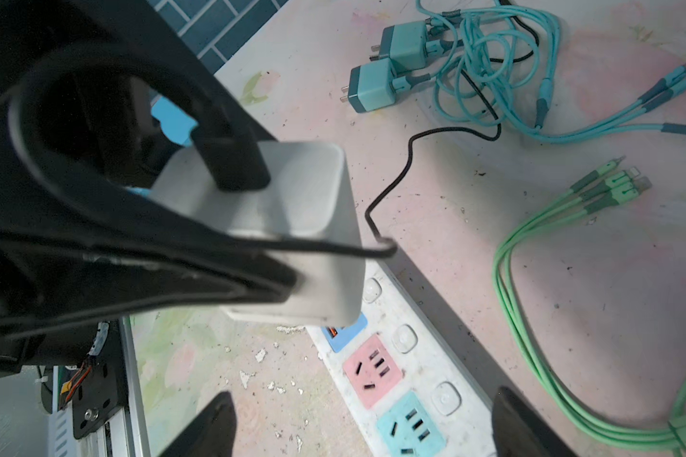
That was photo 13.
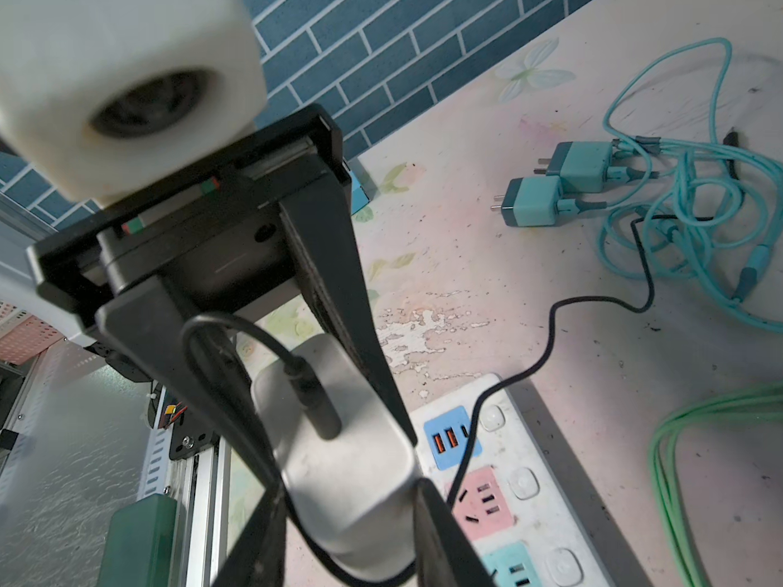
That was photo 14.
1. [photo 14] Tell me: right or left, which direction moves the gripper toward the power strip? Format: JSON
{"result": "right"}
